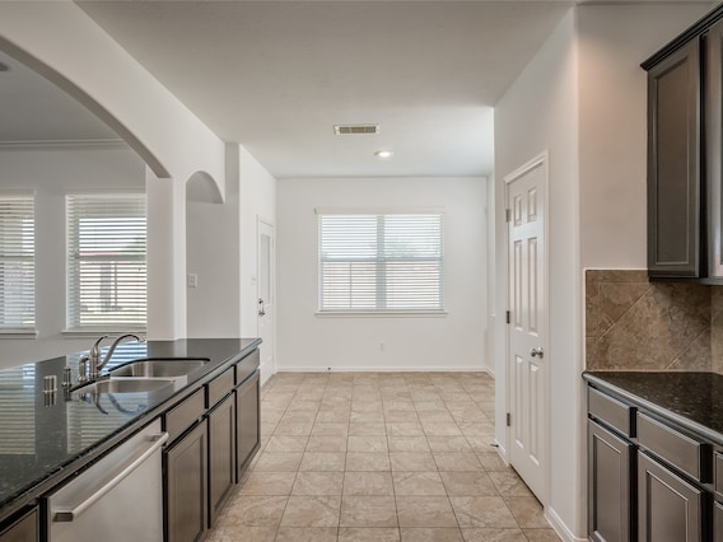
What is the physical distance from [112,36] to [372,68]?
1.54 m

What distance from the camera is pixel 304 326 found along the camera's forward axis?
6.55 m

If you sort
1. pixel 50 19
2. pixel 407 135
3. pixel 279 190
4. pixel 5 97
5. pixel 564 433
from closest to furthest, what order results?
1. pixel 50 19
2. pixel 564 433
3. pixel 5 97
4. pixel 407 135
5. pixel 279 190

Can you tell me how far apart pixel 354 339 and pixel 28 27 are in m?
5.25

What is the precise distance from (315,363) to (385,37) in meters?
4.85

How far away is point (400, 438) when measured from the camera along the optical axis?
3947 mm

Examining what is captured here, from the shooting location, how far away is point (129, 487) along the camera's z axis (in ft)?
5.06

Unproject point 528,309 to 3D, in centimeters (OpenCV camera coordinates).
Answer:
(108, 25, 294)

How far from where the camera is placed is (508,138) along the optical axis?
330 centimetres

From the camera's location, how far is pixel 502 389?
352cm

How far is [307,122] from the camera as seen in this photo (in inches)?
161

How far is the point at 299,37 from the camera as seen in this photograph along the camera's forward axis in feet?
8.46

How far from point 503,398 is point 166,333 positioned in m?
2.63

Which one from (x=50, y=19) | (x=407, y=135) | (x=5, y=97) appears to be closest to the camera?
(x=50, y=19)

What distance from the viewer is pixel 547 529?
251 centimetres

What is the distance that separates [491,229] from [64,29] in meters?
5.33

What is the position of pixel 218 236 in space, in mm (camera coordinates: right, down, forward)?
(-1497, -365, 4693)

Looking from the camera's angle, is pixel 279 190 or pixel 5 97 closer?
pixel 5 97

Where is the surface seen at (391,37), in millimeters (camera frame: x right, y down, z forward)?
(169, -1332, 2586)

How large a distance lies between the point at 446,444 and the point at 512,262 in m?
1.64

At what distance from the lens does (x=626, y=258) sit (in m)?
2.25

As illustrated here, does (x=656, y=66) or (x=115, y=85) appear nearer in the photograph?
(x=656, y=66)

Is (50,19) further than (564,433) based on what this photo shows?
No
